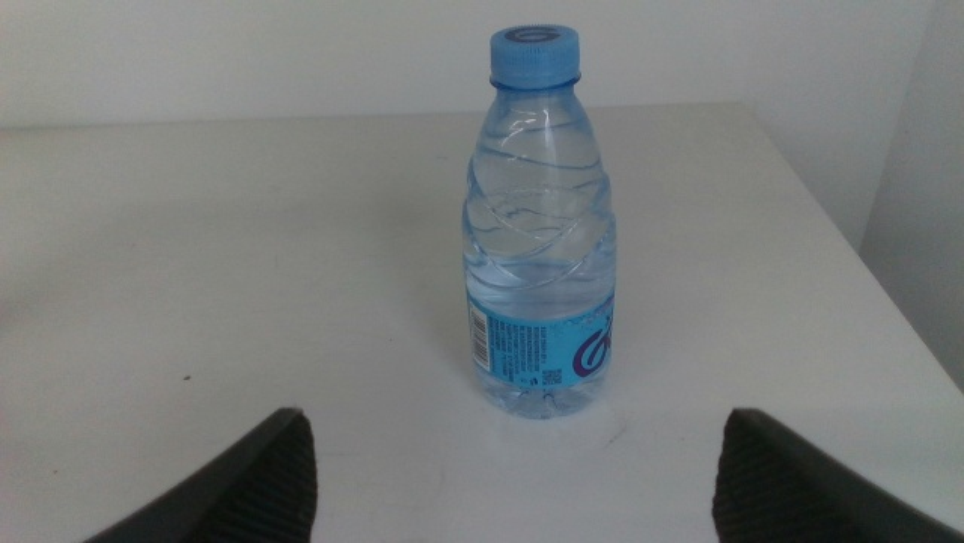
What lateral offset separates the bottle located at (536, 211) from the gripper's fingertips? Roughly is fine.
13 millimeters right.

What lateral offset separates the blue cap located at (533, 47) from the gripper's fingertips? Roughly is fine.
10 millimeters right.

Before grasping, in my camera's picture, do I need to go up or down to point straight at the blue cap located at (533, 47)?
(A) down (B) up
B

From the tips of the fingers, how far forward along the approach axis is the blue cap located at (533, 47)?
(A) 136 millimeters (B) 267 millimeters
A

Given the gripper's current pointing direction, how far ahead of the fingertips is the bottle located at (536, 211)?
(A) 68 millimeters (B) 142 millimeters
B

